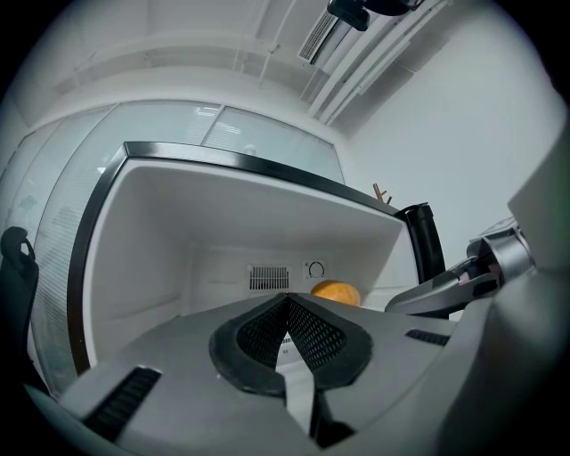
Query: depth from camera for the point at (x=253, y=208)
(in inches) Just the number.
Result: 5.4
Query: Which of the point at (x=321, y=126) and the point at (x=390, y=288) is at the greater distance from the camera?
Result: point at (x=321, y=126)
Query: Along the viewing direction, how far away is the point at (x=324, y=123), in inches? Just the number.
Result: 49.8
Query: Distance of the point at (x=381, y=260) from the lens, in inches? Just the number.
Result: 8.6
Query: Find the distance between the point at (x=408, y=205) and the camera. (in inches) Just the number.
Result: 29.8
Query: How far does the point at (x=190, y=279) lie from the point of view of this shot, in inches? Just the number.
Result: 8.4
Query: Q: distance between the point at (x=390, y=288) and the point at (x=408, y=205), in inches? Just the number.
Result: 36.6
